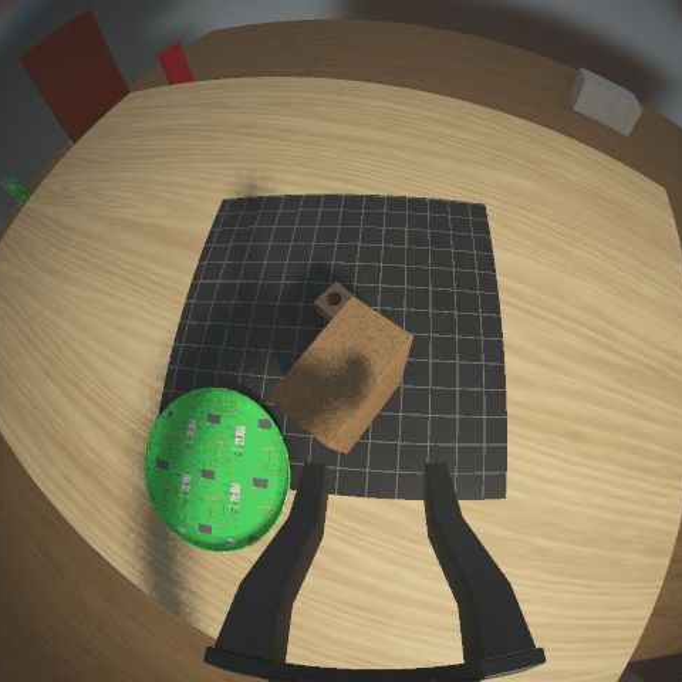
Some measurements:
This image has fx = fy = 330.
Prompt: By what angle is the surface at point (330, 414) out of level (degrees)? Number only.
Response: 0

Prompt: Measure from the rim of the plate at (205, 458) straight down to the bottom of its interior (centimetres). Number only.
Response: 1.5

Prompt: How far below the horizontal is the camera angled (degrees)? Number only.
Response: 68

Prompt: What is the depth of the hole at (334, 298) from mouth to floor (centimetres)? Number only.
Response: 2.4

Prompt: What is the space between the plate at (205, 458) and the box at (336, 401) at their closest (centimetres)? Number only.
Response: 3.0

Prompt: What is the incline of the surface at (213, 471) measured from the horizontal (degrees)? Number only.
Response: 0

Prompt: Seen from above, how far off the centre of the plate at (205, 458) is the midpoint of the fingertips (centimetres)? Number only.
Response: 19.2

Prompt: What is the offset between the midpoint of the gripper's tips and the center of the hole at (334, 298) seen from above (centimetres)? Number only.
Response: 20.1

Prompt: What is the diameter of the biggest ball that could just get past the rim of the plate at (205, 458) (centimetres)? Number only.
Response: 19.4

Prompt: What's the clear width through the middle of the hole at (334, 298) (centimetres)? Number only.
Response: 1.9

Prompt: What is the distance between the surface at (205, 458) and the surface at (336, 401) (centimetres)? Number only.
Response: 23.4

